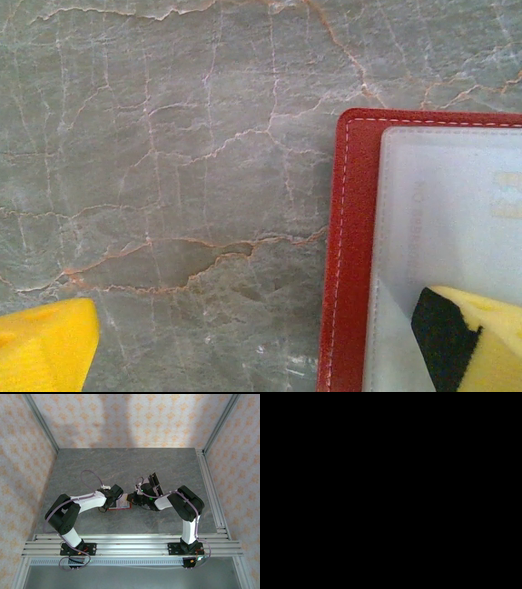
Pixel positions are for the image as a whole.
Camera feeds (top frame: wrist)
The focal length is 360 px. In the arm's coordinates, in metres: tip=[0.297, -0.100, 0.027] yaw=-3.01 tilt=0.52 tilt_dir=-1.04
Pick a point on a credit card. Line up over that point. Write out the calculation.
Credit card: pixel (457, 219)
Where the gripper would land: (271, 286)
Offset right in the picture: about 0.050 m
Offset up in the picture: about 0.023 m
Picture right, in the arm's axes = (cos(yaw), sin(yaw)) = (cos(-3.01), sin(-3.01)) = (-0.991, -0.131)
Picture up, in the arm's axes = (-sin(yaw), cos(yaw)) = (0.131, -0.991)
Move = offset right * picture right + offset up * picture up = 0.050 * (-0.991, -0.131) + 0.023 * (0.131, -0.991) = (-0.047, -0.029) m
New position = tip + move = (0.297, -0.100) + (-0.047, -0.029) = (0.250, -0.129) m
Distance to move = sqrt((-0.047)^2 + (-0.029)^2) = 0.055 m
Lined up before moving (within 0.02 m)? 0.055 >= 0.02, so no
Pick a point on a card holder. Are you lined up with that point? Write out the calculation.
Card holder: pixel (352, 229)
Where the gripper would land: (271, 286)
Offset right in the picture: about 0.025 m
Offset up in the picture: about 0.019 m
Picture right, in the arm's axes = (cos(yaw), sin(yaw)) = (cos(-3.01), sin(-3.01)) = (-0.991, -0.131)
Picture up, in the arm's axes = (-sin(yaw), cos(yaw)) = (0.131, -0.991)
Move = offset right * picture right + offset up * picture up = 0.025 * (-0.991, -0.131) + 0.019 * (0.131, -0.991) = (-0.022, -0.022) m
New position = tip + move = (0.297, -0.100) + (-0.022, -0.022) = (0.275, -0.122) m
Distance to move = sqrt((-0.022)^2 + (-0.022)^2) = 0.031 m
Lined up (within 0.02 m)? 0.031 >= 0.02, so no
